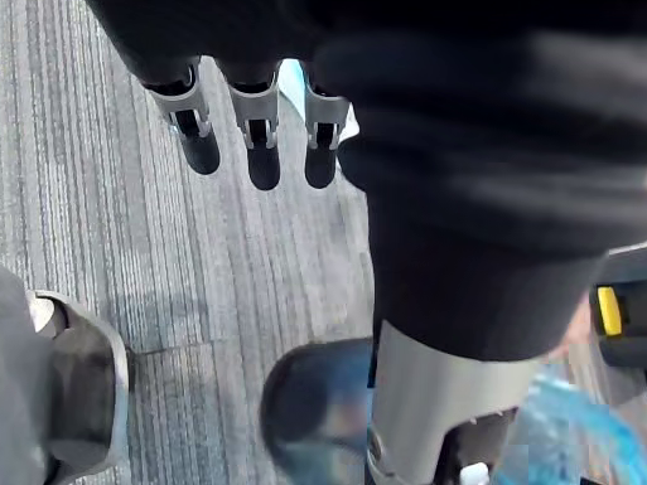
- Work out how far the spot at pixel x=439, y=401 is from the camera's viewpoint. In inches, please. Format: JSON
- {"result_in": 2.8}
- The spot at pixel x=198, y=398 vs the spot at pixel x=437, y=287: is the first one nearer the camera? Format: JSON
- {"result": false}
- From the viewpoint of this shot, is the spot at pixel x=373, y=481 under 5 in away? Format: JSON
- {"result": true}
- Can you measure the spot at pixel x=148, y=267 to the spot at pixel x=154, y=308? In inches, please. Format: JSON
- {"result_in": 1.6}
